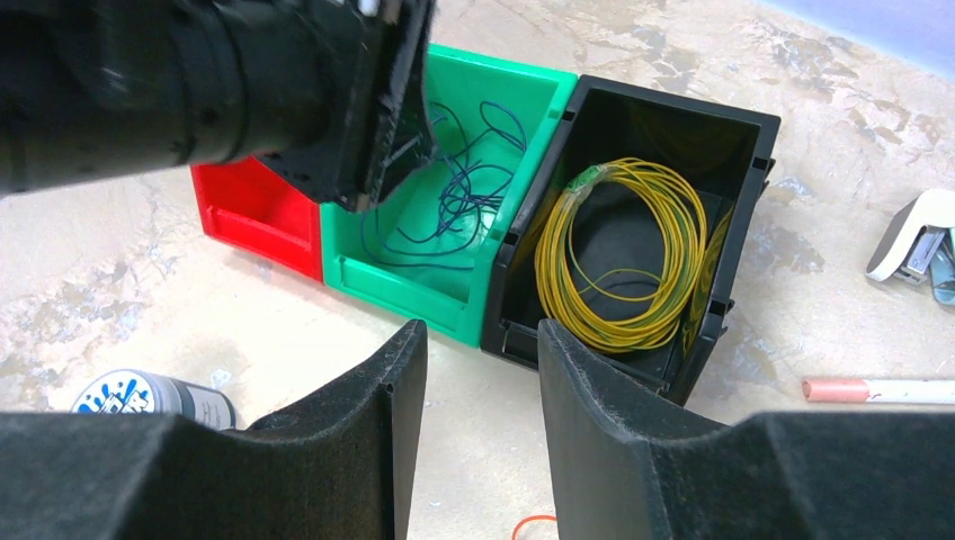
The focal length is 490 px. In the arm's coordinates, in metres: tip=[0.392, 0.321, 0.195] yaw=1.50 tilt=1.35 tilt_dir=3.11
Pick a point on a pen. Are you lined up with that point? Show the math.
Pen: at (878, 390)
Going straight down, the gripper lands at: (535, 423)
Gap right in the image ≈ 0.196 m
Gap up in the image ≈ 0.009 m
Image right, in the arm's axes = (cos(yaw), sin(yaw)) = (cos(1.50), sin(1.50)) = (0.071, 0.997)
Image up, in the arm's axes = (-sin(yaw), cos(yaw)) = (-0.997, 0.071)
Move = gap right · image right + gap up · image up = 0.196 · (0.071, 0.997) + 0.009 · (-0.997, 0.071) = (0.005, 0.196) m
Goal = tip + move = (0.392, 0.321) + (0.005, 0.196) = (0.397, 0.517) m
Distance to move = √(0.005² + 0.196²) = 0.196 m
Lined up (within 0.02 m)? 0.196 ≥ 0.02, so no
